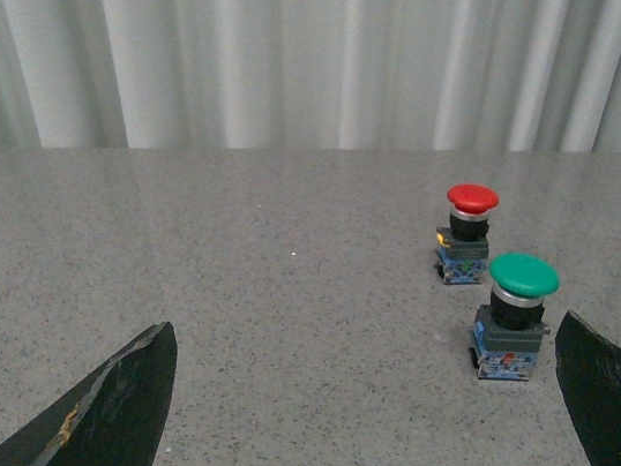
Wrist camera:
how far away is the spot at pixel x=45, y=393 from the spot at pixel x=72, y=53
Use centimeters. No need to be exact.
It comes to 52 centimeters.
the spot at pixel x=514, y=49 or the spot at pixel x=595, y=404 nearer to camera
It's the spot at pixel x=595, y=404.
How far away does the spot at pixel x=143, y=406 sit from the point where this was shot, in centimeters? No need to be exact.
About 8 centimeters from the camera.
